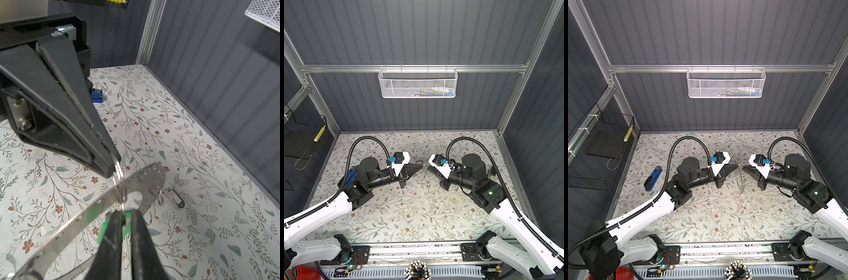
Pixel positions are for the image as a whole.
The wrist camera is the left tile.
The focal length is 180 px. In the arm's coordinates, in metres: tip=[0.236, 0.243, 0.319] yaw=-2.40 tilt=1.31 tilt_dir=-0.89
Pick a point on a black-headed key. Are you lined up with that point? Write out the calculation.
Black-headed key: pixel (178, 201)
Where the gripper would land if it went straight down: (125, 220)
Offset right in the picture ≈ 0.202 m
Offset up in the picture ≈ 0.162 m
Picture right, in the arm's axes = (cos(yaw), sin(yaw)) = (cos(-2.40), sin(-2.40)) = (-0.737, -0.675)
Picture up, in the arm's axes = (-sin(yaw), cos(yaw)) = (0.675, -0.737)
Move = offset right · picture right + offset up · picture up = 0.202 · (-0.737, -0.675) + 0.162 · (0.675, -0.737) = (-0.040, -0.256) m
Goal = tip + move = (0.236, 0.243) + (-0.040, -0.256) = (0.196, -0.013) m
Length of the move = √((-0.040)² + (-0.256)²) = 0.259 m
Lined up (within 0.02 m)? 0.259 ≥ 0.02, so no
